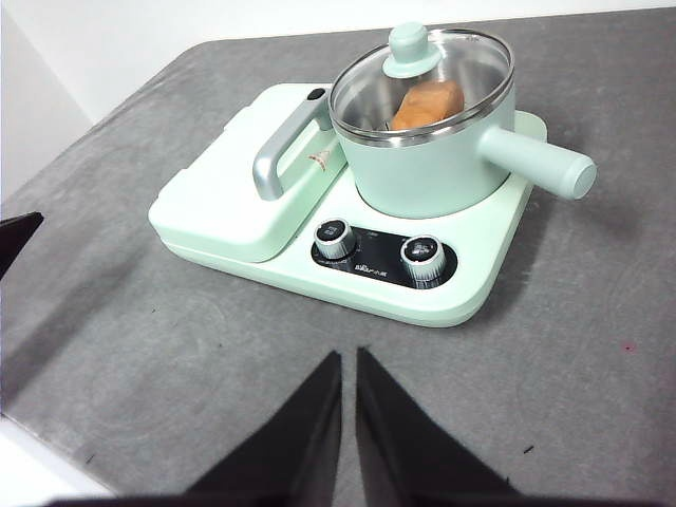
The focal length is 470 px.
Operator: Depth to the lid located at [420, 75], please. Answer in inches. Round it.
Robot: 15 inches.
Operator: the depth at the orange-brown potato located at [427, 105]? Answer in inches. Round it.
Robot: 15 inches.
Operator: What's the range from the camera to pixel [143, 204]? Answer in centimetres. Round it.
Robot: 68 centimetres.
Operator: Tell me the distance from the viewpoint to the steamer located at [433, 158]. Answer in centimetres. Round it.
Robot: 37 centimetres.
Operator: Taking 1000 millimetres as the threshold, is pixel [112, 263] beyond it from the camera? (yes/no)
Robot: No.
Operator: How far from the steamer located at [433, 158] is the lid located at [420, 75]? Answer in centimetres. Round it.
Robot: 7 centimetres.
